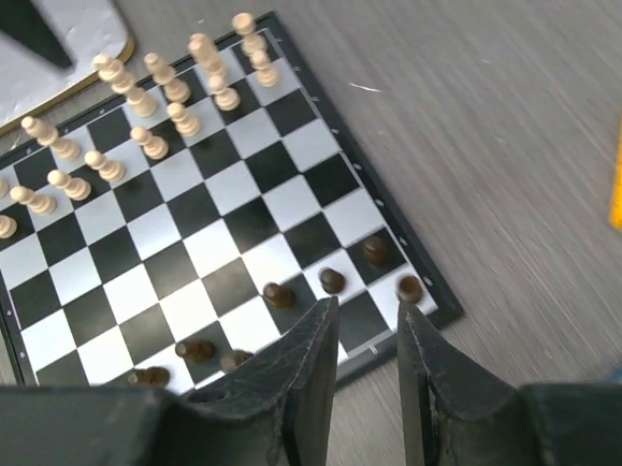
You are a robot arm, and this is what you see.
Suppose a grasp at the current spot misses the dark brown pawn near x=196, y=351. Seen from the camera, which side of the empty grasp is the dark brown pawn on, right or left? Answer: left
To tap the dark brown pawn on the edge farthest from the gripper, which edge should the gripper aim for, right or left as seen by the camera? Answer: left
